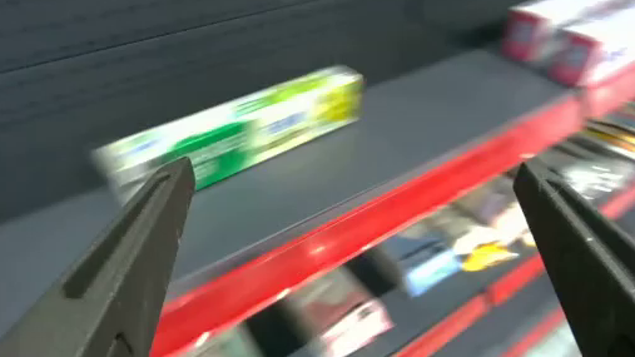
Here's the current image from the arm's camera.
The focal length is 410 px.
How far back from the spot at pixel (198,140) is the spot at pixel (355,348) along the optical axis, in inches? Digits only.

11.8

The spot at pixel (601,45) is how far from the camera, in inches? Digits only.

15.8

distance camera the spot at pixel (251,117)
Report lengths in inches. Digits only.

12.8

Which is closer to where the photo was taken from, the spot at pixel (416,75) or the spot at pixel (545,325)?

spot at pixel (416,75)

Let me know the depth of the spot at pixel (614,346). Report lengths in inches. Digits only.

3.3

